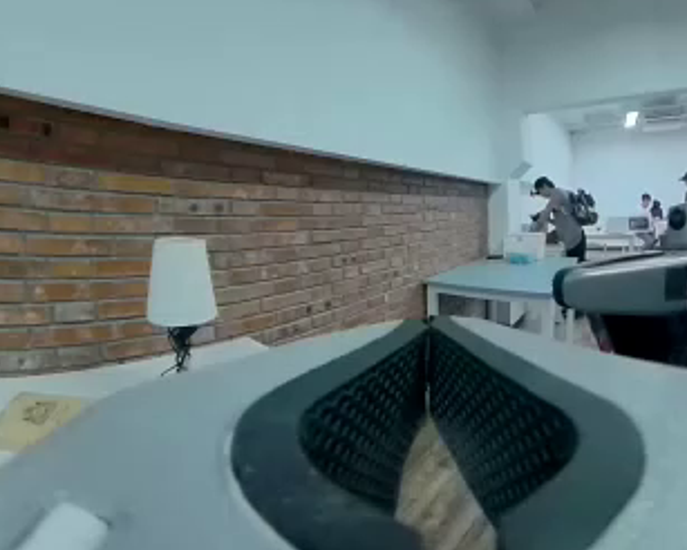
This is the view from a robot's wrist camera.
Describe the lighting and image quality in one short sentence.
The room is brightly lit, but the image is soft and slightly blurry.

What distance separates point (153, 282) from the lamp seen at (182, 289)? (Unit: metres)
0.07 m.

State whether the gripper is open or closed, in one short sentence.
The gripper looks closed or nearly closed, with its two fingers meeting at the far end.

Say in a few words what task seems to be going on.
Unclear; nothing is being grasped

